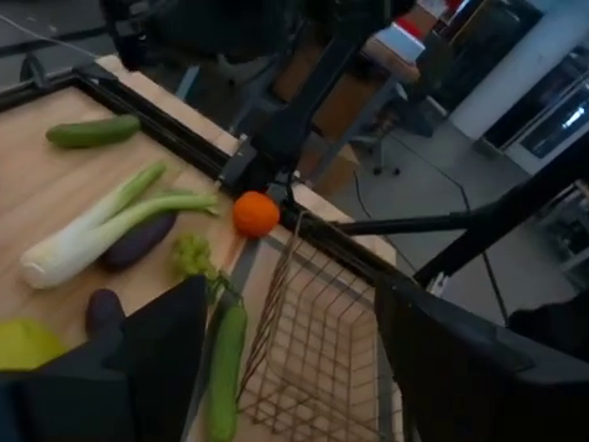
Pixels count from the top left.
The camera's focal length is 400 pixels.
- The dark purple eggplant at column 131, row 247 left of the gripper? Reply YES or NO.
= YES
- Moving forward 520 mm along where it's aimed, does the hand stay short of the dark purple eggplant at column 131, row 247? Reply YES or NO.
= NO
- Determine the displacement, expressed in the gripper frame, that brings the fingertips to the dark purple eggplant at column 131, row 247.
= 170 mm to the left, 137 mm down, 359 mm forward
